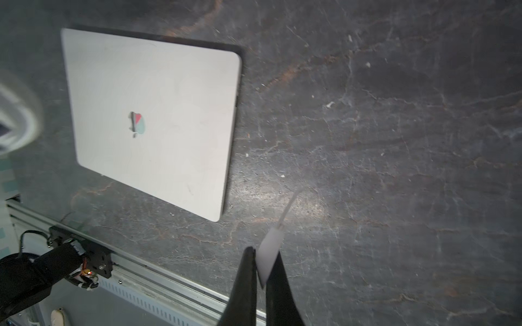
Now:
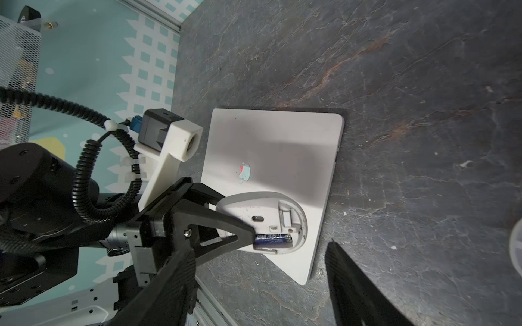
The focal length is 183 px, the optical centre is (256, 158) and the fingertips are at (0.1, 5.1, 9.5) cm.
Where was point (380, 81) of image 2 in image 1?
[273, 17]
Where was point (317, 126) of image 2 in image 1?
[214, 66]
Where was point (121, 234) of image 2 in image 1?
out of view
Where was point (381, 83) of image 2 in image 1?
[274, 19]
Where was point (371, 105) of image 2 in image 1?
[265, 45]
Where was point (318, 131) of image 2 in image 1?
[216, 72]
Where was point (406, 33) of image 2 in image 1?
out of view
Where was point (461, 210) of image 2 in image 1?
[324, 141]
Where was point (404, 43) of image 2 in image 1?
out of view
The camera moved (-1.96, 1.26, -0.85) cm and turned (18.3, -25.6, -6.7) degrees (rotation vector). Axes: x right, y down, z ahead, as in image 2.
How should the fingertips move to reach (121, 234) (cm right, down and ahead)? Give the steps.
Match in image 1: out of view, so can't triangulate
Depth by eye ≈ 18.4 cm
Right of the camera ≈ -13.7 cm
Down from the camera ≈ 7.2 cm
Offset = (right, down, depth) − fingertips = (-13.7, 7.2, 18.4) − (0.1, 5.1, 9.5) = (-13.8, 2.1, 8.9) cm
Would the fingertips close on that exact spot? no
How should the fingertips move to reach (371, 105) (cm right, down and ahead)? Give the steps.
Match in image 1: (265, 45)
Lens distortion: small
With the camera's turn undone = (265, 45) rotated by (-18.3, 25.6, 6.7) degrees = (358, 112)
Shift in x = 358 − 371 = -13 px
Pixels from centre = 358 − 256 = 102 px
Depth = (focal length × move right − pixels from centre × move ahead) ÷ shift = (183 × (-1.96) − 102 × (-0.85)) ÷ (-13) = (-358.68 − (-86.7)) ÷ (-13) = -271.98 ÷ (-13) = 20.9 cm
Right of the camera ≈ 13.2 cm
Down from the camera ≈ -5.6 cm
Offset = (right, down, depth) − fingertips = (13.2, -5.6, 20.9) − (0.1, 5.1, 9.5) = (13.1, -10.7, 11.4) cm
Would the fingertips close on that exact spot? no
